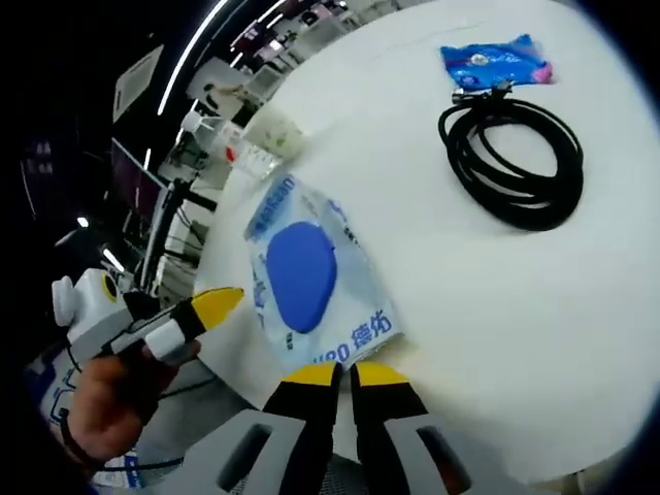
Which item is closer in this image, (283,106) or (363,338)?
(363,338)

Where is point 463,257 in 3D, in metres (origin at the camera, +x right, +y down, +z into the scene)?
(0.074, -0.001, 0.116)

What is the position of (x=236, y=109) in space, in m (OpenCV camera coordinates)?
(-1.430, -2.062, 2.282)

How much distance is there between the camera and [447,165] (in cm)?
13.9

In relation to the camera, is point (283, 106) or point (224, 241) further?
point (283, 106)

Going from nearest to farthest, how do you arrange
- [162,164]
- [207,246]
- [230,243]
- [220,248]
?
1. [230,243]
2. [220,248]
3. [207,246]
4. [162,164]

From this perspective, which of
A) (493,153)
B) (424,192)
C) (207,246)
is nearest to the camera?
(493,153)

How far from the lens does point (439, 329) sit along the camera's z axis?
11.3cm

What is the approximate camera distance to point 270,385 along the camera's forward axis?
0.601 feet

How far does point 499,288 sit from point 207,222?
6.068ft

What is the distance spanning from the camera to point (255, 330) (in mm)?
223

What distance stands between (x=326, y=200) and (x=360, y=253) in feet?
0.21

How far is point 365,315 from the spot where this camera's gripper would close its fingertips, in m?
0.02

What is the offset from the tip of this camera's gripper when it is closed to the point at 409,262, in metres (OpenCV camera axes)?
(0.034, -0.053, 0.011)

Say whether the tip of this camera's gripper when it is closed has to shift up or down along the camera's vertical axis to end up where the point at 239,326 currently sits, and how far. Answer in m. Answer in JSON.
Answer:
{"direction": "down", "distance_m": 0.030}

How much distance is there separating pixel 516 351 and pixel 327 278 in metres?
0.13

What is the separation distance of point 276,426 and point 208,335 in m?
0.34

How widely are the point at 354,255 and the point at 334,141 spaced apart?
16.9cm

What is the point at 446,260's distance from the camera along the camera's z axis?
123mm

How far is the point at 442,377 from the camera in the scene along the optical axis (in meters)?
0.10

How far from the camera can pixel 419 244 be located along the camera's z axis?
13.8 centimetres

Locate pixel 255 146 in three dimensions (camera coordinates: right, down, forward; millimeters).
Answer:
(-133, -175, 295)

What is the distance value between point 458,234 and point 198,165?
17.887 ft

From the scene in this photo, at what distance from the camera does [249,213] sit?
13.02 inches

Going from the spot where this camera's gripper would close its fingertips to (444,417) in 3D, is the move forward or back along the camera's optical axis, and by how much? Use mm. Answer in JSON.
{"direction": "back", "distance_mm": 38}

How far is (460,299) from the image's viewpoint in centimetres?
11.0

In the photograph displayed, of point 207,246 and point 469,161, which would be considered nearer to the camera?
point 469,161
